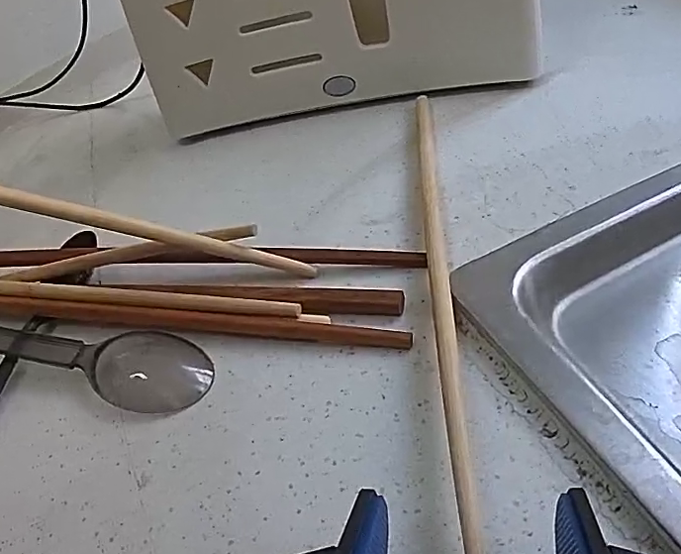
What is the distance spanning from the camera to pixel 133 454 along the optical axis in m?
0.18

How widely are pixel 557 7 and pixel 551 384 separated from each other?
0.34m

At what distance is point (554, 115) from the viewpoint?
0.27 metres

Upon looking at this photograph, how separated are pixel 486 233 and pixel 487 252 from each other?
0.02 metres

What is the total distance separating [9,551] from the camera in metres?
0.17

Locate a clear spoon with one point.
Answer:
(147, 373)

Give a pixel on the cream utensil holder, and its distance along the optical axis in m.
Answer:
[326, 1], 0.277 m

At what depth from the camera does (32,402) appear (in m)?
0.22

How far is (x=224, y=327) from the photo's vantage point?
0.21m

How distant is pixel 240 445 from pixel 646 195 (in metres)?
0.17

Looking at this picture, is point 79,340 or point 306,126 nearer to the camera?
point 79,340

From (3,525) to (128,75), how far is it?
1.386 feet

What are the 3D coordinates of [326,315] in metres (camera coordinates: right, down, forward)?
(-0.005, 0.013, 0.202)

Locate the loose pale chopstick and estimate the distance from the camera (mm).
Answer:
(444, 328), 179 mm

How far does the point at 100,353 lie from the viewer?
0.21m

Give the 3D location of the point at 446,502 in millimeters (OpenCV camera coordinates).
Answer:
(26, 56, 143)

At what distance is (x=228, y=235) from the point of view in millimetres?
247

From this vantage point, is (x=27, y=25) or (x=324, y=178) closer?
(x=324, y=178)

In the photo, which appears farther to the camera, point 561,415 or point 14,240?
point 14,240

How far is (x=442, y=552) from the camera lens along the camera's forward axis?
0.438 ft
